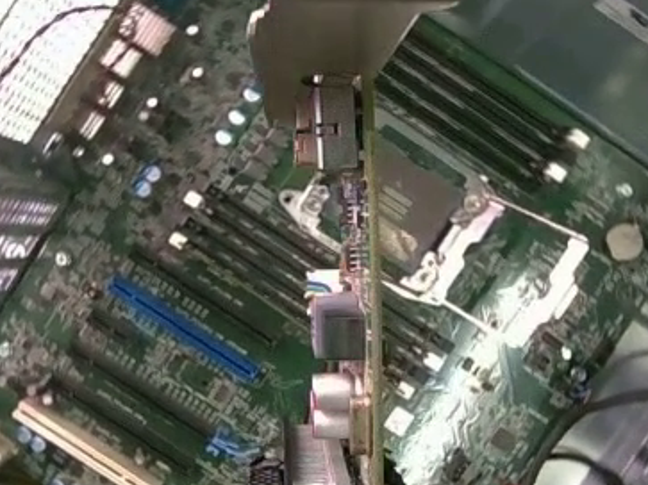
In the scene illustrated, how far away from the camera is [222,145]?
0.371m

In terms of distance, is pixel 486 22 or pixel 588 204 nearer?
pixel 486 22

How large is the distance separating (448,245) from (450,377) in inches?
2.78

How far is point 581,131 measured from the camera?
37.5cm

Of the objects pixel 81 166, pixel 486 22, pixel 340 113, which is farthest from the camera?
pixel 81 166

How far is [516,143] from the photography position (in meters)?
0.375

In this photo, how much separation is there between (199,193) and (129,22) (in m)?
0.089

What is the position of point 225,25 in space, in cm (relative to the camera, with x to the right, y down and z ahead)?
(-5.2, -11.3, 37.1)

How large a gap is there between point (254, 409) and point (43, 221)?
0.146 meters

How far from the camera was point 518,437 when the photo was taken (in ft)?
1.238

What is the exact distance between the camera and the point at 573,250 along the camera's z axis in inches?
13.01

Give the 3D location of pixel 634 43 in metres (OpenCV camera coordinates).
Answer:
(0.116, -0.074, 0.270)

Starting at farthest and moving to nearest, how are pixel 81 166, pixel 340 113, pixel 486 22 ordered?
pixel 81 166 > pixel 486 22 > pixel 340 113

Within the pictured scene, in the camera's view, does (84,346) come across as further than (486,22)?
Yes

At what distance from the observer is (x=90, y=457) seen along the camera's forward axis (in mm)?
354

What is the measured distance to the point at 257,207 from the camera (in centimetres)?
37.2

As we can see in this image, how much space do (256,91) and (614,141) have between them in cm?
18.8

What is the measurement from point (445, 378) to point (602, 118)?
155 mm

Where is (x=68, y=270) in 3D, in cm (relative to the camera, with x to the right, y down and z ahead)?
(-13.6, 1.5, 36.8)

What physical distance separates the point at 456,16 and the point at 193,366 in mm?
225

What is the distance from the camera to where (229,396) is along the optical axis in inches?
14.56

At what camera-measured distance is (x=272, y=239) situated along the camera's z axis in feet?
1.214

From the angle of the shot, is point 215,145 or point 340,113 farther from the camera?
point 215,145
